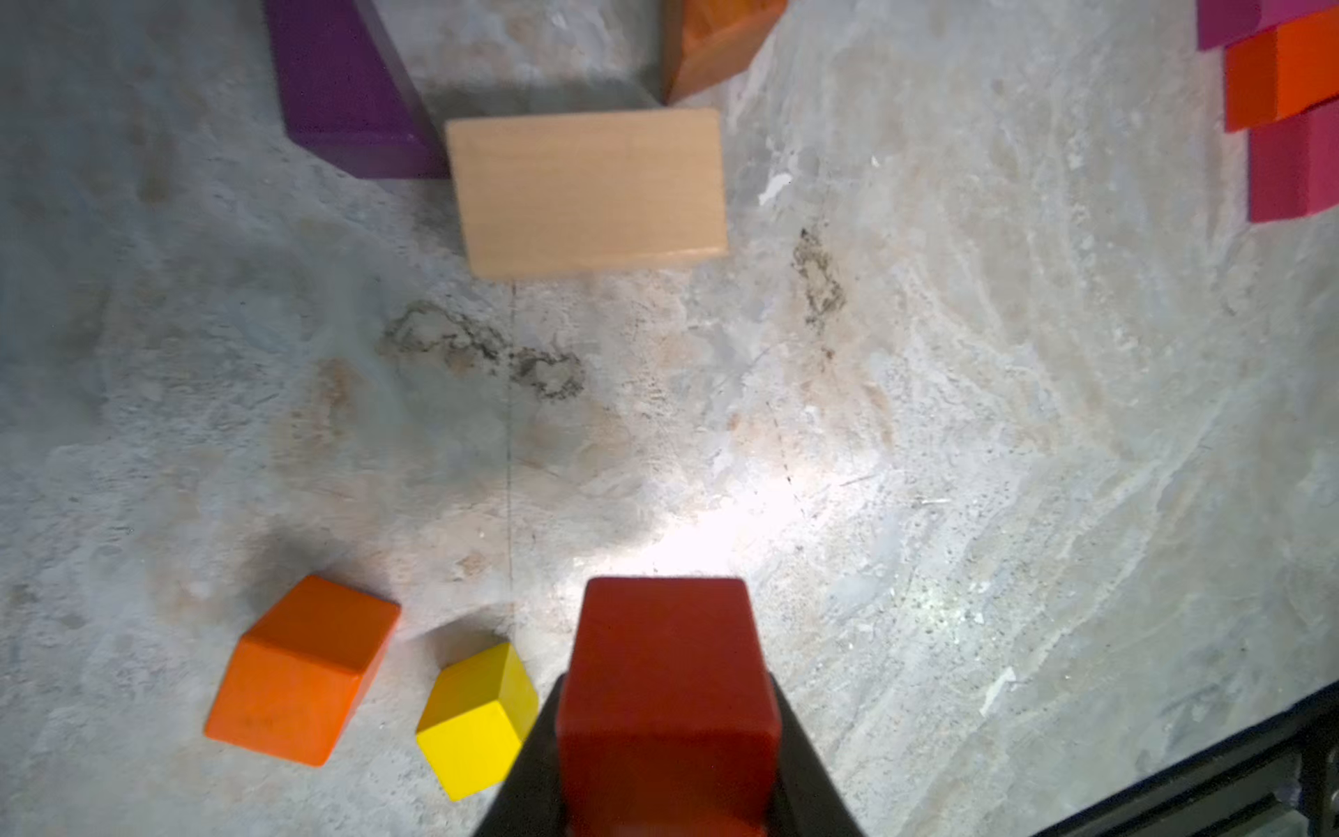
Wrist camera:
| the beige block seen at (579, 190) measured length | 0.06 m |
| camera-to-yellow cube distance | 0.13 m |
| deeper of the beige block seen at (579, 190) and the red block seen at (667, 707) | the beige block |
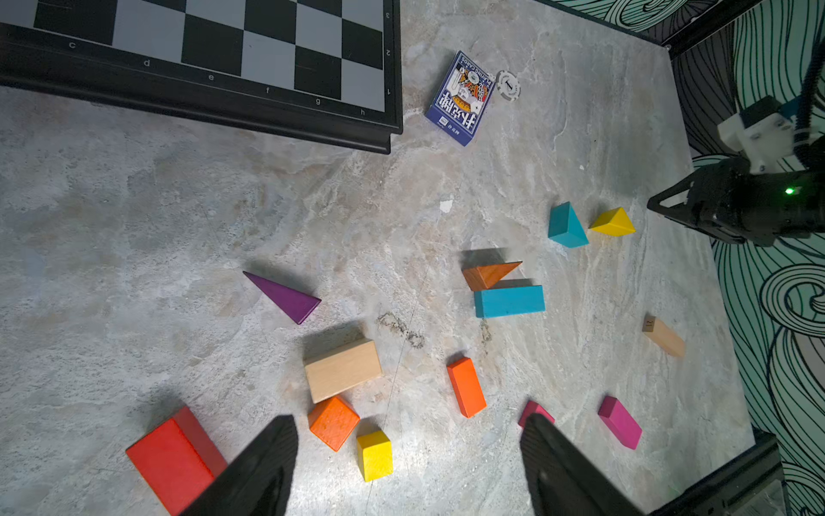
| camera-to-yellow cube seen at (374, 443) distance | 0.24 m |
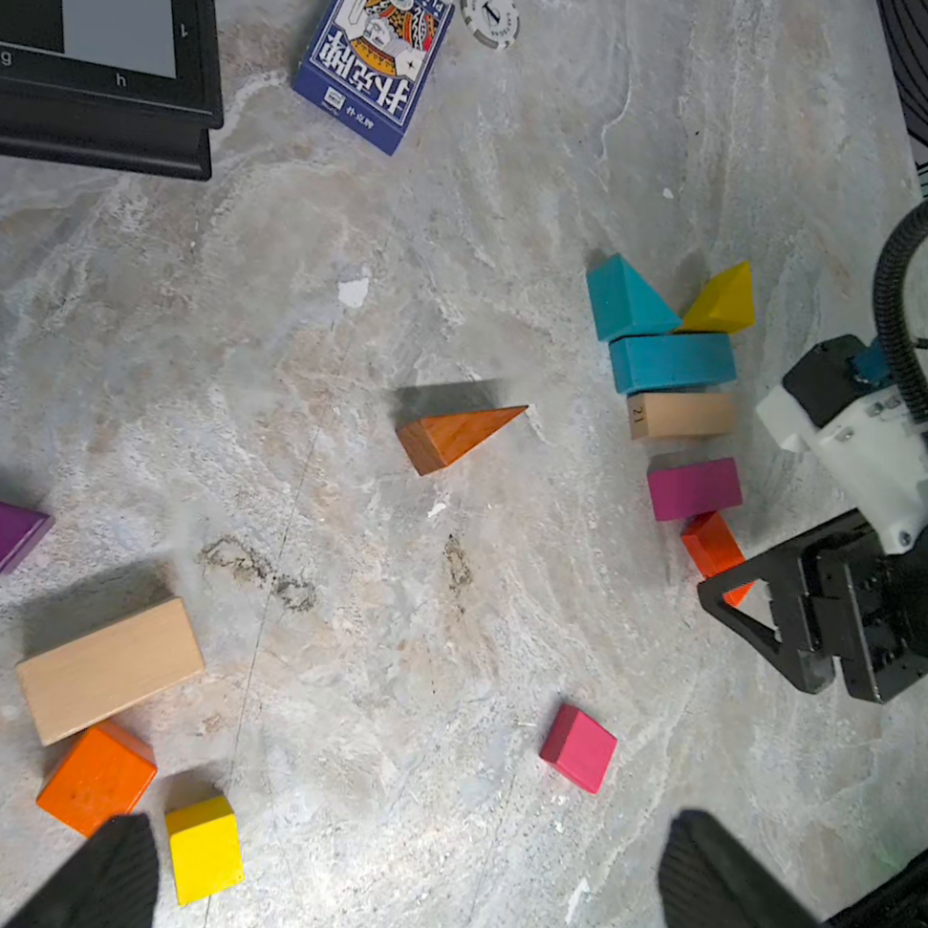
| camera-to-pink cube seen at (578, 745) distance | 0.33 m |
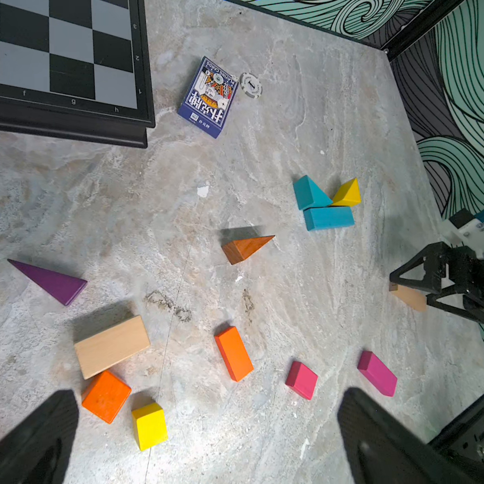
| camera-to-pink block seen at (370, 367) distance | 0.38 m |
